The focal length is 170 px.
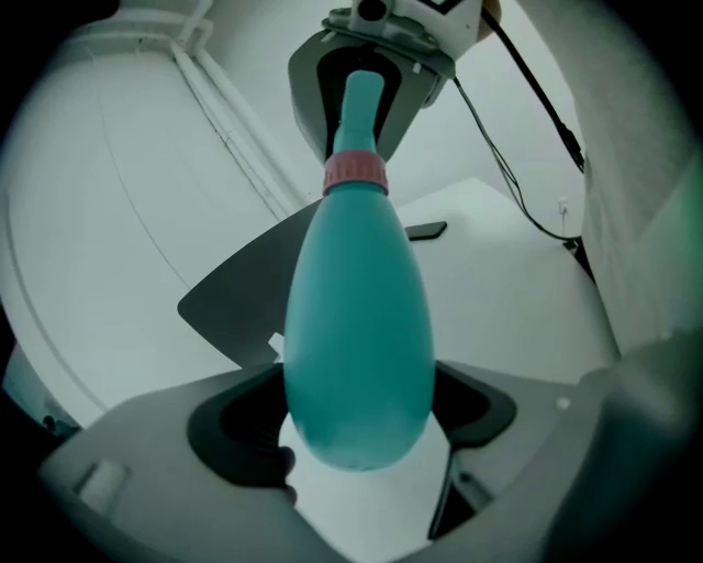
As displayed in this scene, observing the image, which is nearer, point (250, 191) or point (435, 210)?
point (435, 210)

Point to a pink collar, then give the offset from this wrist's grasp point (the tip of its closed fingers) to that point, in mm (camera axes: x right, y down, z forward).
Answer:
(356,173), offset (-6, -106, -37)

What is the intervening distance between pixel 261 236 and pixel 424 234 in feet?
1.410

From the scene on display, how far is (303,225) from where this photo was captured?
497 millimetres

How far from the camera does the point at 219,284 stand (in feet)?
0.934

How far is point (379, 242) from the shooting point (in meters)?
0.068

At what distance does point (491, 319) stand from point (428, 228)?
13.14 inches

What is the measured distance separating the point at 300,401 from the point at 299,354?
0.99 inches

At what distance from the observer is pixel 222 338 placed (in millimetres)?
269

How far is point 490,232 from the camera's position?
0.294 metres

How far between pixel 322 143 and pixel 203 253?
0.620 m

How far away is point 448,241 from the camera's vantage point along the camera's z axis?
0.359 m

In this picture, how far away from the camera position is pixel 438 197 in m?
0.644

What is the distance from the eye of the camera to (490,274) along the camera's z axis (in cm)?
22.7

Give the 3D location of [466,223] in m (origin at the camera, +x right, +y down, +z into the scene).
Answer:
(0.295, -0.149, 0.371)

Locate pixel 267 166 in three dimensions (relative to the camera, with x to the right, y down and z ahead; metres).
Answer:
(-0.464, -0.619, 0.732)

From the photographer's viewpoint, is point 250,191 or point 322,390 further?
point 250,191

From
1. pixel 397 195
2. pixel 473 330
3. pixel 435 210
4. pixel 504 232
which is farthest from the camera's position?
pixel 397 195
